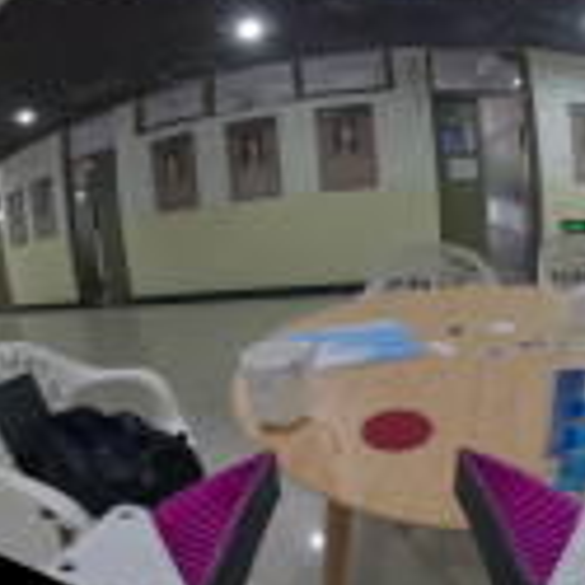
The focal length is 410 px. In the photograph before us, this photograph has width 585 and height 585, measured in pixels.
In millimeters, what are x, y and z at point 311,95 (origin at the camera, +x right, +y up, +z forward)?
(122, 1968, 3788)

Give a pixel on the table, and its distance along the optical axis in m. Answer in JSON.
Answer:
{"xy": [428, 437], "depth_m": 0.455}

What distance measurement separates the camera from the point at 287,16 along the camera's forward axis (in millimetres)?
2660

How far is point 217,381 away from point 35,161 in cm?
441.8

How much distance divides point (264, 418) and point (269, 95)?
13.072 ft

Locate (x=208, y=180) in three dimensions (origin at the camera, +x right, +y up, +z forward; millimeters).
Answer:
(-927, 1185, 4211)

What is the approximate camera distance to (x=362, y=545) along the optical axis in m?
1.214

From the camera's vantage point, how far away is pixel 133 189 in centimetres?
440.8

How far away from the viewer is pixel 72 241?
15.176 feet

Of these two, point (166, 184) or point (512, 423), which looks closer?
point (512, 423)

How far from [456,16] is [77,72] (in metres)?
3.333

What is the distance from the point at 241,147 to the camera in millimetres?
4057

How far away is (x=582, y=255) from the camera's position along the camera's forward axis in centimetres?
159.9

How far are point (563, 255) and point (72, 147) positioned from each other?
207.65 inches

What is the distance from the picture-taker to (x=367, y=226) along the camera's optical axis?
3.993m

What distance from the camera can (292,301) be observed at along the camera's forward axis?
403.2 centimetres

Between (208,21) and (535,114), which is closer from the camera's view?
(208,21)

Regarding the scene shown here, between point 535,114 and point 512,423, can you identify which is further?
point 535,114
